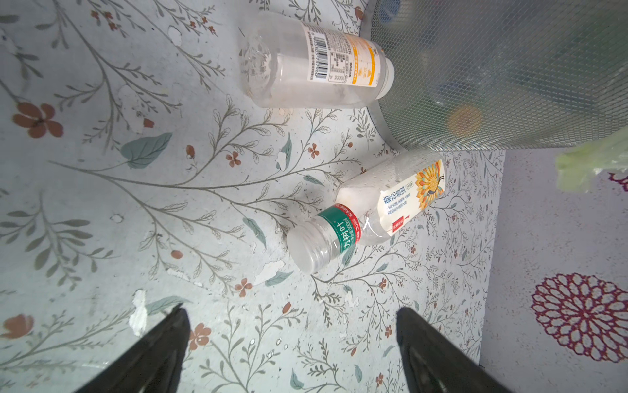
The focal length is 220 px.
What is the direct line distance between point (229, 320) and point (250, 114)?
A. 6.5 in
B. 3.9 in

A. 6.5 in

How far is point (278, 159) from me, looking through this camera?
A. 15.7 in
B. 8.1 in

B. 8.1 in

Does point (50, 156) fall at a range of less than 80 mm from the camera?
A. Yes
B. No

B. No

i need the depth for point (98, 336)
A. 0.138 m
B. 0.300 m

A. 0.138 m

